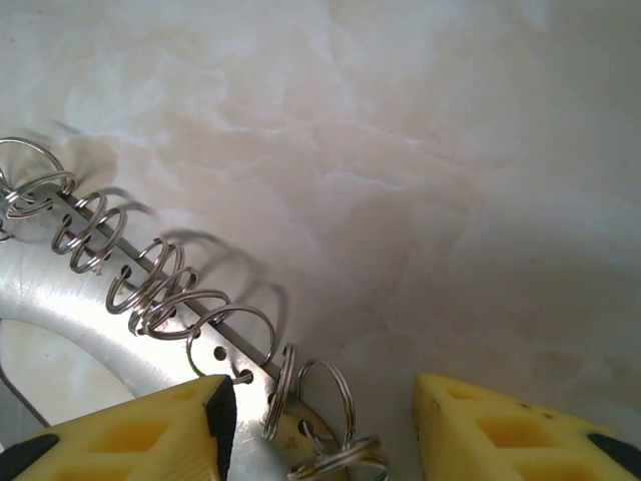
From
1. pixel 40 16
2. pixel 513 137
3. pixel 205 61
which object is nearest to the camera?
pixel 513 137

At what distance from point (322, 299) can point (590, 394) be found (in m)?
0.064

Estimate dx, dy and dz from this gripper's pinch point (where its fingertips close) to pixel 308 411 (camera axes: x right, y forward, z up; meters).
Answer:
(-0.004, 0.007, -0.007)

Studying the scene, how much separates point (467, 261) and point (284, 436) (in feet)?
0.212

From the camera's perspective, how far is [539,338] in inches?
3.45

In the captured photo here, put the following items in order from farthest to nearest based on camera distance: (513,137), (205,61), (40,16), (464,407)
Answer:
(40,16), (205,61), (513,137), (464,407)

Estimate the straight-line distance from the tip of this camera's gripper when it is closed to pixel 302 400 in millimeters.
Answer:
12

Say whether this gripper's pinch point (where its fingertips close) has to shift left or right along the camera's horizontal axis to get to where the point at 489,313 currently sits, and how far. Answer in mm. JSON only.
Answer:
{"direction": "right", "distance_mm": 39}

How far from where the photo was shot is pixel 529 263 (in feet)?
0.294

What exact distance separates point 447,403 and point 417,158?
0.057 metres

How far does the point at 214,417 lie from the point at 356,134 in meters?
0.075

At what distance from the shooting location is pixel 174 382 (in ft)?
0.373

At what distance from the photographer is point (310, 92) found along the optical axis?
0.108 meters

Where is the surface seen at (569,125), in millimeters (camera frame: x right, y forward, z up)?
(57, 89, 27)

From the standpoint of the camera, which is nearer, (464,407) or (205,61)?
(464,407)

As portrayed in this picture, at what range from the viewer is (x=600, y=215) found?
8.6 cm

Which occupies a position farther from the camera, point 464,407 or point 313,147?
point 313,147

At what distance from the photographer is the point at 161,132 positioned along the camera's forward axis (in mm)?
122

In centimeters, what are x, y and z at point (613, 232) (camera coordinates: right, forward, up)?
(6.4, 8.5, 0.3)

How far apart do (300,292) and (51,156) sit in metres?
0.103

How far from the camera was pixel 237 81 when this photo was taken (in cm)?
11.6

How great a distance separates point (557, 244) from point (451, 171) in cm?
2.9

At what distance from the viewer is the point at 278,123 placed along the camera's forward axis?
11.1 centimetres

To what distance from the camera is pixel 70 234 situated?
0.421 ft

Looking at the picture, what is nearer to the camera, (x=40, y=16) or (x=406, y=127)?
(x=406, y=127)

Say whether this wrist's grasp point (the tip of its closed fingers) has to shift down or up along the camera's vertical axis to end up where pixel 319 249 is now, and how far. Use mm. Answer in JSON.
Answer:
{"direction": "up", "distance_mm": 34}

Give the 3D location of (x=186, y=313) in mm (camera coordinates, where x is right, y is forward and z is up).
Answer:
(-39, 114, -20)
